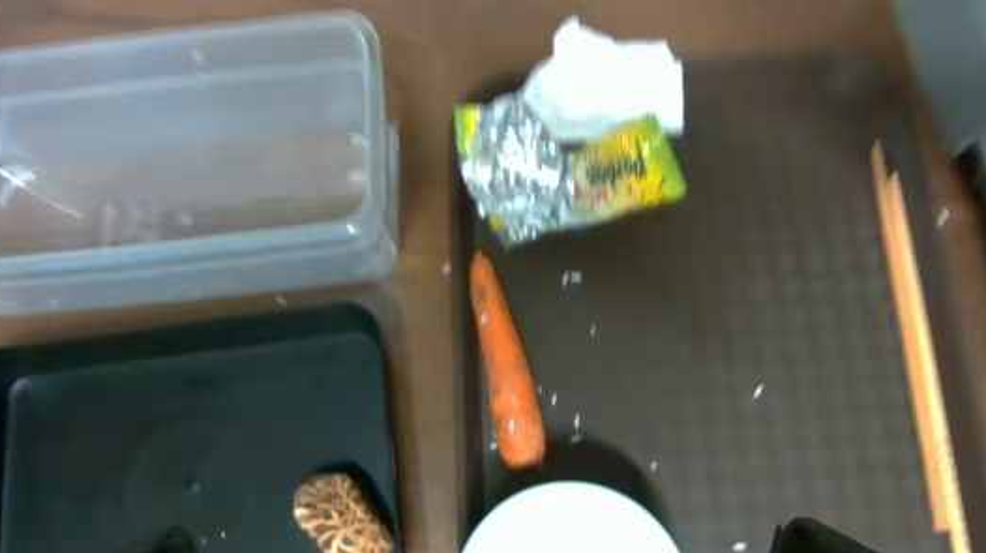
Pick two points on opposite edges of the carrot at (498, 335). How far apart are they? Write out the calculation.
Actual span: about 13.4 cm
Endpoints: (480, 253), (527, 465)
Apparent span = sqrt((527 - 480)^2 + (465 - 253)^2) = 217 px
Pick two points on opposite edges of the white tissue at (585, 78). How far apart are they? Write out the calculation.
Actual span: about 10.3 cm
Endpoints: (529, 78), (681, 78)
Apparent span = 681 - 529 = 152 px
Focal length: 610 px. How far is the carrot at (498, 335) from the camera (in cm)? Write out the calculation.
Distance = focal length * actual span / apparent span = 610 * 13.4 / 217 = 37.7 cm
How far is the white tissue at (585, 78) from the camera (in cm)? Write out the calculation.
Distance = focal length * actual span / apparent span = 610 * 10.3 / 152 = 41.3 cm
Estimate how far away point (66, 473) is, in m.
0.382
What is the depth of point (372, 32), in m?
0.333
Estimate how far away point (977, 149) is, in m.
0.371
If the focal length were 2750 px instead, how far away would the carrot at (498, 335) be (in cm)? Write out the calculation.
Distance = focal length * actual span / apparent span = 2750 * 13.4 / 217 = 169.8 cm
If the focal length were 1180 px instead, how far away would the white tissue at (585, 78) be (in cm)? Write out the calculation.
Distance = focal length * actual span / apparent span = 1180 * 10.3 / 152 = 80.0 cm
